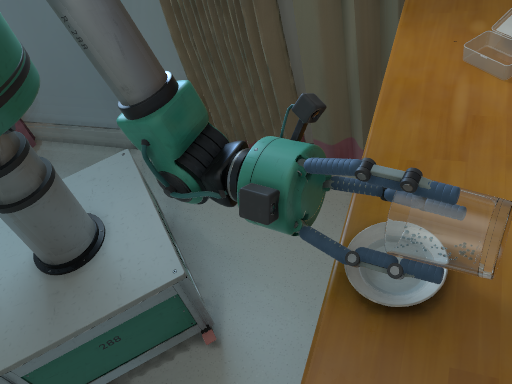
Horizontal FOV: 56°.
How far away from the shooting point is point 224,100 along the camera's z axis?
1497 mm

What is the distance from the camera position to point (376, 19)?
1.199 meters

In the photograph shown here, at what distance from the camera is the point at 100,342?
3.832 ft

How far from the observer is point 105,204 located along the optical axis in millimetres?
1353

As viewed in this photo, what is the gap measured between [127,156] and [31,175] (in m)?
0.437

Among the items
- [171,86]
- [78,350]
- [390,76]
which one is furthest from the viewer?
[78,350]

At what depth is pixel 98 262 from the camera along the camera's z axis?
1.218 meters

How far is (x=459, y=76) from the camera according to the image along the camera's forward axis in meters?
0.742

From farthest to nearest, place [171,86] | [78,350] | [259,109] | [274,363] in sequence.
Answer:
[259,109]
[274,363]
[78,350]
[171,86]

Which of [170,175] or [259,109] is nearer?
[170,175]

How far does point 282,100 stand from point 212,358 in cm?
76.3

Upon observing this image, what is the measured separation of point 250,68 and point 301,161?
94.1 cm

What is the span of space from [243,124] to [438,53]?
2.739 feet

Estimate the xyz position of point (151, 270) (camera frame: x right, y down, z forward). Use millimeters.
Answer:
(-252, 189, 1166)

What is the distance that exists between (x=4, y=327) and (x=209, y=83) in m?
0.852

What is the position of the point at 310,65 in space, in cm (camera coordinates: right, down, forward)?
(15.1, -35.0, 134.0)

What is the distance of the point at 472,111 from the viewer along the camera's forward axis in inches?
27.03

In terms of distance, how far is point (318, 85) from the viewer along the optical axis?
1374 mm

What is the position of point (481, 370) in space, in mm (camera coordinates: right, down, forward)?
(214, 169, 459)

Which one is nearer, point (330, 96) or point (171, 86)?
point (171, 86)

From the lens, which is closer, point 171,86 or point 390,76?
point 171,86

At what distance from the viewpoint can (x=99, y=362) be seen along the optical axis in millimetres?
1216

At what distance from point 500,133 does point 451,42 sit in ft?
0.748
